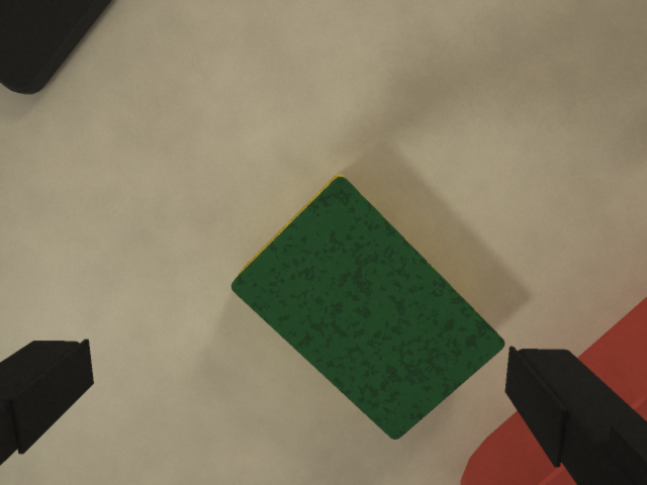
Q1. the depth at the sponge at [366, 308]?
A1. Approximately 198 mm

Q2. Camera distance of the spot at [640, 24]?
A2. Approximately 204 mm

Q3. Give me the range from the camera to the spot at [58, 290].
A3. Approximately 228 mm

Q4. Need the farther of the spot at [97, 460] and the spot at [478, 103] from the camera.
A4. The spot at [97, 460]

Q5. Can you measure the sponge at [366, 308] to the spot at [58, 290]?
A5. Approximately 153 mm

